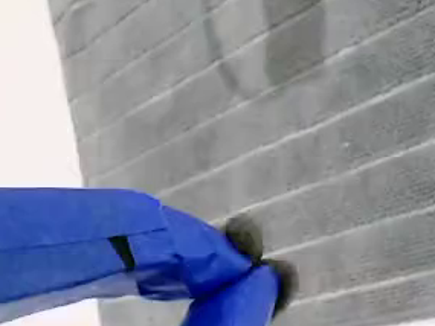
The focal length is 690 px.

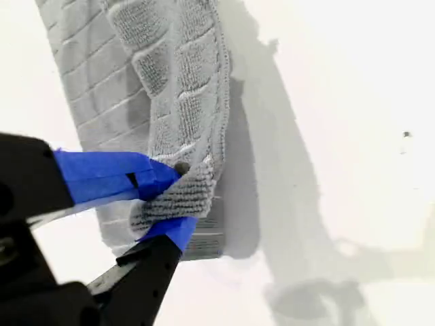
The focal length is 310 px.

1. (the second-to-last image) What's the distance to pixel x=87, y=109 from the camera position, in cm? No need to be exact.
The scene depth at pixel x=87, y=109 is 48cm.
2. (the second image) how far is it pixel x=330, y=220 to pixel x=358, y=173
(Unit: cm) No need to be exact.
The actual distance between pixel x=330, y=220 and pixel x=358, y=173 is close to 3cm.
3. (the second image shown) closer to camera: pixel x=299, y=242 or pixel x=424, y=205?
Out of pixel x=299, y=242 and pixel x=424, y=205, closest to the camera is pixel x=424, y=205.
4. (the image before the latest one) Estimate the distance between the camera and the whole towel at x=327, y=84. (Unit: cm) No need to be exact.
The whole towel at x=327, y=84 lies at roughly 32cm from the camera.
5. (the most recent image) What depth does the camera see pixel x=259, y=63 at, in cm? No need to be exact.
Measured from the camera, pixel x=259, y=63 is 20cm away.
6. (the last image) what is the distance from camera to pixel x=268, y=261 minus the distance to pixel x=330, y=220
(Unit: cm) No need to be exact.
Taking pixel x=330, y=220 as the reference, pixel x=268, y=261 is farther away by 3cm.
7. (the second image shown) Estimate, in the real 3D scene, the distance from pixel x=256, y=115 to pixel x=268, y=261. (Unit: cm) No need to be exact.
A straight line from pixel x=256, y=115 to pixel x=268, y=261 would be 10cm long.
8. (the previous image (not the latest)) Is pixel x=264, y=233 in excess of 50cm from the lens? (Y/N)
N
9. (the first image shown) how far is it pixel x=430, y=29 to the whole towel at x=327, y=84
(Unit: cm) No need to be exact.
The Euclidean distance from pixel x=430, y=29 to the whole towel at x=327, y=84 measures 6cm.
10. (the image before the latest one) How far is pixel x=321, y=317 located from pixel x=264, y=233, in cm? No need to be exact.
As the crow flies, pixel x=321, y=317 to pixel x=264, y=233 is 5cm.
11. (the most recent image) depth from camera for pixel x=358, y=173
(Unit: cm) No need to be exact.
The scene depth at pixel x=358, y=173 is 18cm.
